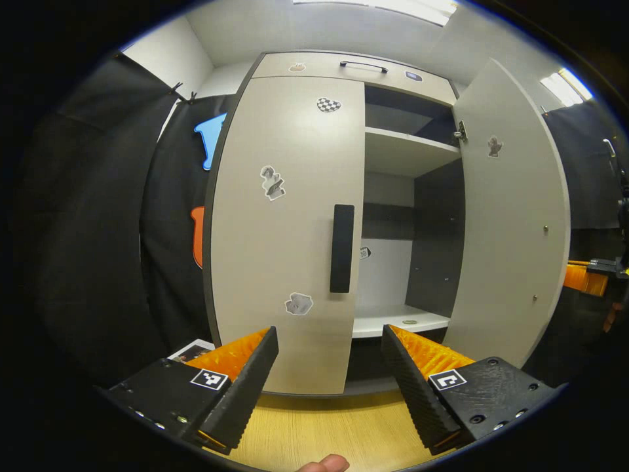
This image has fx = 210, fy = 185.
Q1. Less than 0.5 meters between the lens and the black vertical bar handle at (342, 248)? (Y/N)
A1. Y.

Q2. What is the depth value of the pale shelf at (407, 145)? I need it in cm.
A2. 36.9 centimeters.

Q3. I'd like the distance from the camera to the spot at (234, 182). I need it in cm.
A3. 31.1 centimeters.

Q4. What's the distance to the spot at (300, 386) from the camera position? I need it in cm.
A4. 32.2 centimeters.

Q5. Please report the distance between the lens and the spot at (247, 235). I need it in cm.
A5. 31.5 centimeters.

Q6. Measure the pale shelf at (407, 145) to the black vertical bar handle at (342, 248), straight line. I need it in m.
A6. 0.289 meters.

